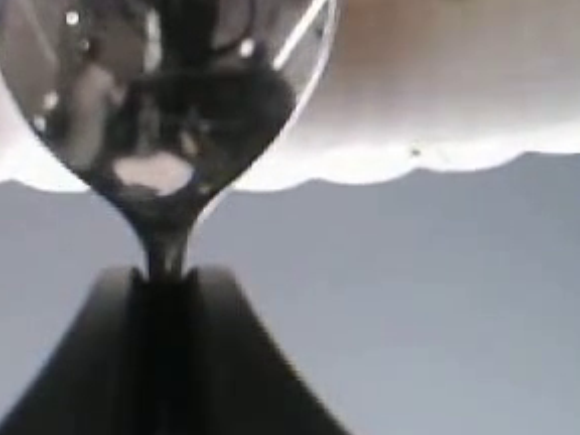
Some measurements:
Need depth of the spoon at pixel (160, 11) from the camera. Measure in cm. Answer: The depth of the spoon at pixel (160, 11) is 10cm.
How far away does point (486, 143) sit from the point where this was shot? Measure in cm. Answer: From the lens, point (486, 143) is about 14cm away.
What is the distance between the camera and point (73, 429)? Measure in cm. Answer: The distance from the camera to point (73, 429) is 8cm.
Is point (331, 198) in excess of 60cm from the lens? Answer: yes
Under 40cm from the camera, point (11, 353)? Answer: no
